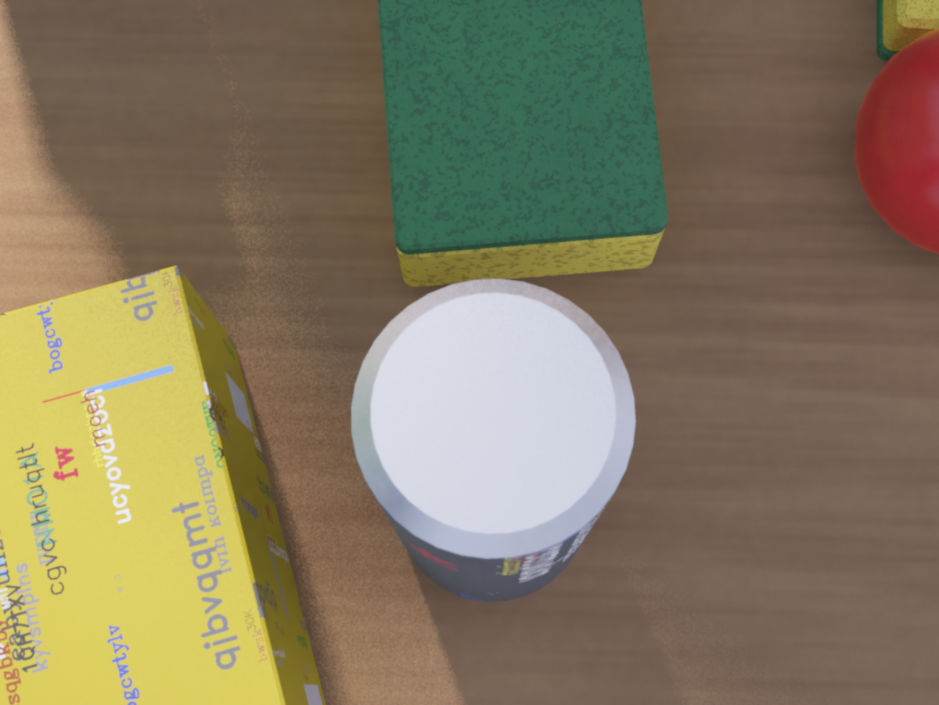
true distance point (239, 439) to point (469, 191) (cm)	9.0
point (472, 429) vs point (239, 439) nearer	point (472, 429)
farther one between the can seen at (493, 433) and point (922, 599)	point (922, 599)
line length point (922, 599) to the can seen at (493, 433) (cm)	18.0
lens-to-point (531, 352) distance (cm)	24.8
